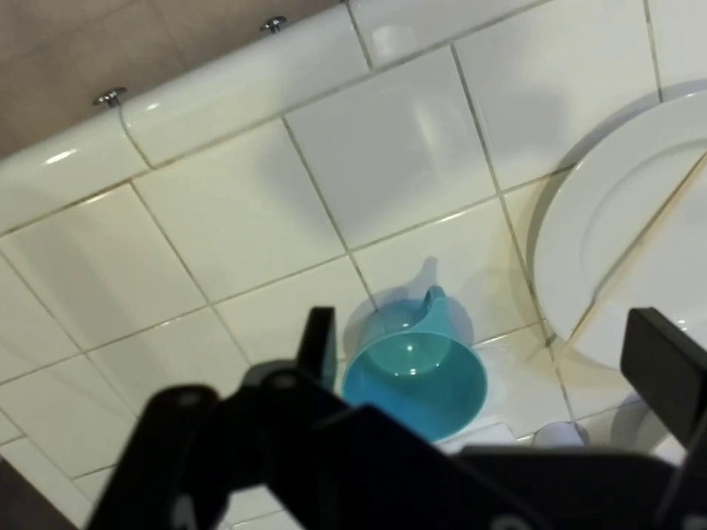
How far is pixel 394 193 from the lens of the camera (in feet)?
1.193

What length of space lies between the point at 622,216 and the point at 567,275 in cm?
5.4

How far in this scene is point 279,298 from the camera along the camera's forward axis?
1.322ft

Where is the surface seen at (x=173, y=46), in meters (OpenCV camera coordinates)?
(-0.405, -0.495, 1.244)

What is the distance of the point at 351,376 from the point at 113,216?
0.197 metres

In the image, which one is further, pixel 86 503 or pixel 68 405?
pixel 86 503

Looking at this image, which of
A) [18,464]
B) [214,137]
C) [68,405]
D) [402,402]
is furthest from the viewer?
[18,464]

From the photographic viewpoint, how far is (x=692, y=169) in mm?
342

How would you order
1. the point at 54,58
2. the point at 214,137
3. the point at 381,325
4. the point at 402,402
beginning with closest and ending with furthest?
the point at 214,137
the point at 381,325
the point at 402,402
the point at 54,58

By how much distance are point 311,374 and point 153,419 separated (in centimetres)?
3.5

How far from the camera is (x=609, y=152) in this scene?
0.329m

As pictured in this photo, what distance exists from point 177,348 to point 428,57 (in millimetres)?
282

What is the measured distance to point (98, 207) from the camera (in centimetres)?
37.4

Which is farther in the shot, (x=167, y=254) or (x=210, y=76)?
(x=167, y=254)

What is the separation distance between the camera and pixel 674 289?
383 mm

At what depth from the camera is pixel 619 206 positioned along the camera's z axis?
356 mm

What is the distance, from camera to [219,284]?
399mm

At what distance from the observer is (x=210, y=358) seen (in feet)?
1.409

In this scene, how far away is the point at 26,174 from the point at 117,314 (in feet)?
0.373

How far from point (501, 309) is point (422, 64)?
18.8cm

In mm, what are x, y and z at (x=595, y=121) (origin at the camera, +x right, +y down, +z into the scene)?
(155, -92, 338)

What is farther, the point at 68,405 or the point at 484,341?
the point at 68,405

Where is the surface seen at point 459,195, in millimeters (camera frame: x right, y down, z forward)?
(72, -47, 363)
